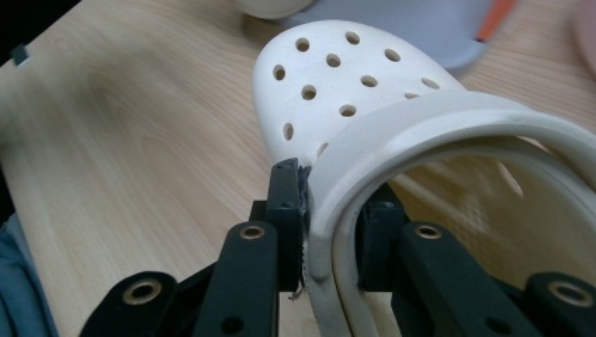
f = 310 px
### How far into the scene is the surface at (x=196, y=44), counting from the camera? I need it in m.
0.307 meters

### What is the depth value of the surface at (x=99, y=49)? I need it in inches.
14.2 inches

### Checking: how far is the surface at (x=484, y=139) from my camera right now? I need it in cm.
7.9 centimeters

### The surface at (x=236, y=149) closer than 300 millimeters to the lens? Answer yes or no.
Yes

